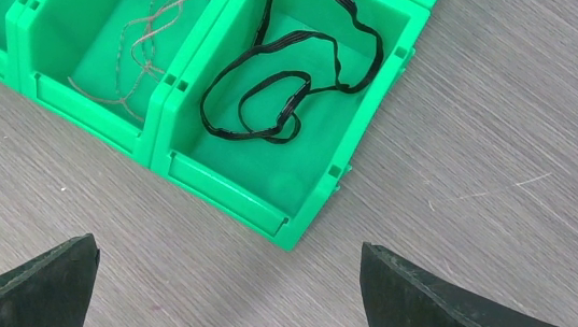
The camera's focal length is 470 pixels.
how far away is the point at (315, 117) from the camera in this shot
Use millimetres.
approximately 382 mm
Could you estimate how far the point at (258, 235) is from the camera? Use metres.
approximately 0.368 m
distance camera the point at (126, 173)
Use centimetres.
approximately 37.3 cm
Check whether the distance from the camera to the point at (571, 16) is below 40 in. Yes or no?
yes
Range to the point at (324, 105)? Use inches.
approximately 15.1 in
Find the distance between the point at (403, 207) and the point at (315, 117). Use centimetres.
approximately 9.8 cm
